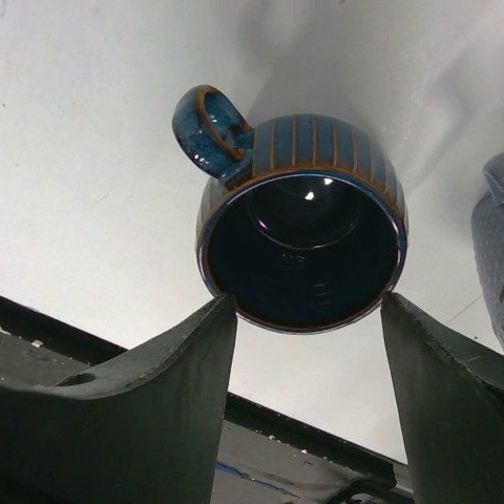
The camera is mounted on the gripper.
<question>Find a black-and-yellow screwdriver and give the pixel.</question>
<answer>not in view</answer>
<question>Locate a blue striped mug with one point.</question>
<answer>(300, 226)</answer>
